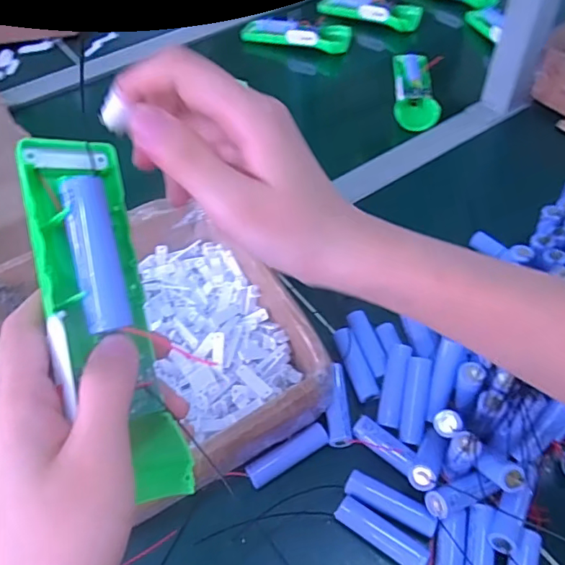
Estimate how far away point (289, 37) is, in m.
0.785
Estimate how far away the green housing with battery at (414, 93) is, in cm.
68.5
